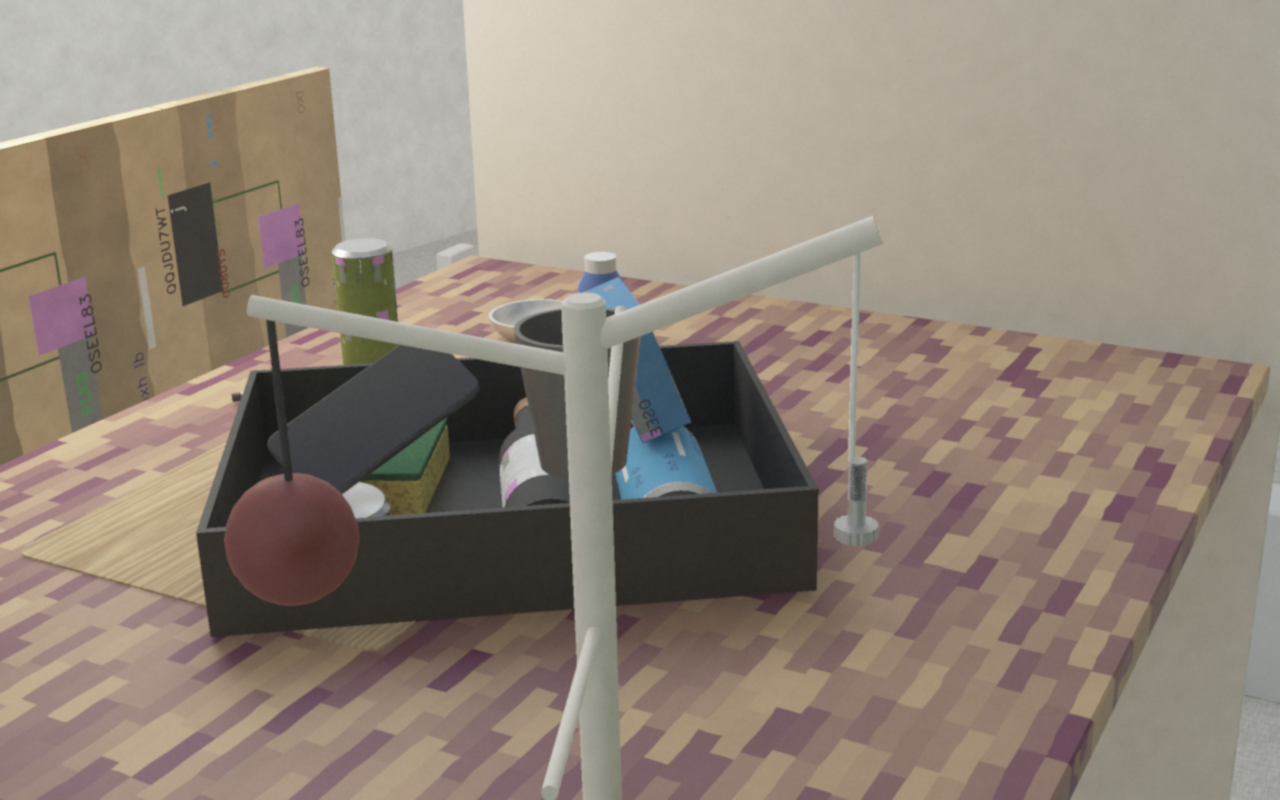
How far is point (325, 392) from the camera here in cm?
127.4

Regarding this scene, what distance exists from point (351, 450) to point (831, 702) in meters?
0.401

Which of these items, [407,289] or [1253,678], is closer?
[407,289]

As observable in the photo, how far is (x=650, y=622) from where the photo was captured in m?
1.023

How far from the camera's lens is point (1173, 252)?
1479mm

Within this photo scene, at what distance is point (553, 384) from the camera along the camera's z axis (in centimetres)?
82.2

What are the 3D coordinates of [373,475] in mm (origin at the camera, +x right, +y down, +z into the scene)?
(-196, 56, 1154)

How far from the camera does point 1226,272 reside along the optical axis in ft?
4.796

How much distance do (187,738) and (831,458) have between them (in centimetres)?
56.8

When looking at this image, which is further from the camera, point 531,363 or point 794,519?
point 794,519

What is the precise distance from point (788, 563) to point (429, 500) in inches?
11.70

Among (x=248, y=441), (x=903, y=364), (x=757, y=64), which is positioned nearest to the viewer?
(x=248, y=441)

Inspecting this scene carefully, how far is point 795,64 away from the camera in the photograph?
5.255 feet

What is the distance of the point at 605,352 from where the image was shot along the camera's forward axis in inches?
25.83

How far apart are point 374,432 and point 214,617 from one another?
18.7 cm

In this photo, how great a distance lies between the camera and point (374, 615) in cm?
102.3

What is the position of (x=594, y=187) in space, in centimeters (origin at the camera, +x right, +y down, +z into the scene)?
(-5.1, -24.0, 176.9)
